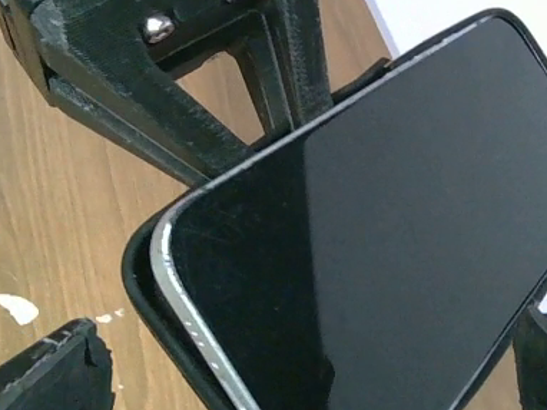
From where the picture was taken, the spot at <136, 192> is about 42.8 cm away.
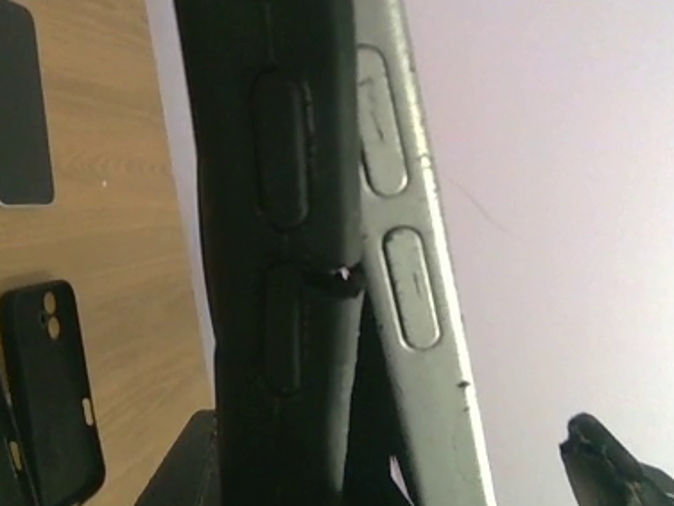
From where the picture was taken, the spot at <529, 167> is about 74.3 cm away.
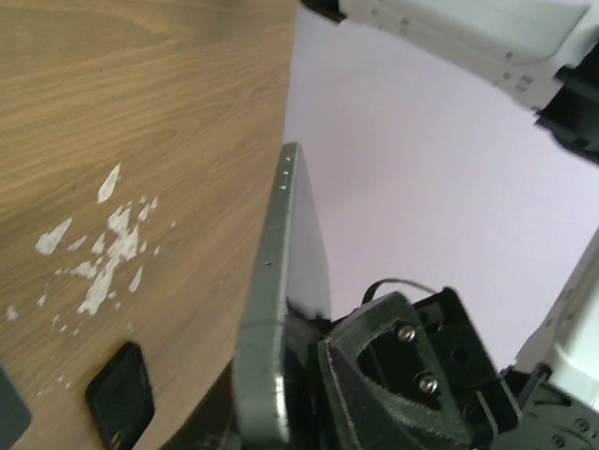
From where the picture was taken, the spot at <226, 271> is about 65.7 cm away.
